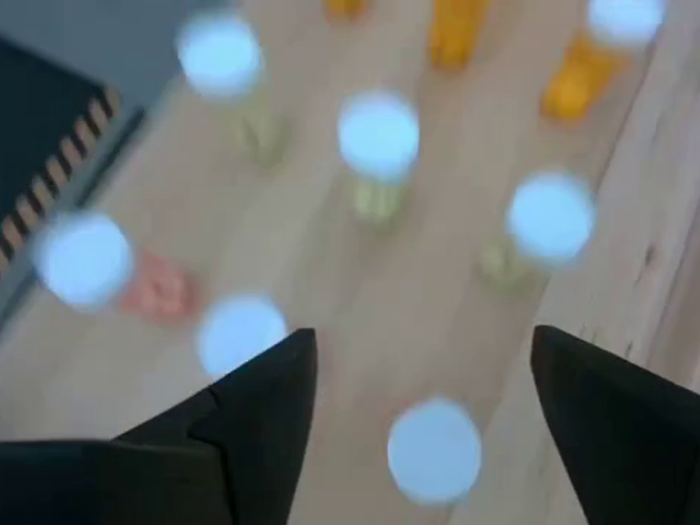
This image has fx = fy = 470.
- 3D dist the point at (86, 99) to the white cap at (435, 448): 141.3 cm
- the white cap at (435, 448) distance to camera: 12.8 cm
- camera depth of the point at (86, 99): 126.1 cm
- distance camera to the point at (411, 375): 19.1 cm
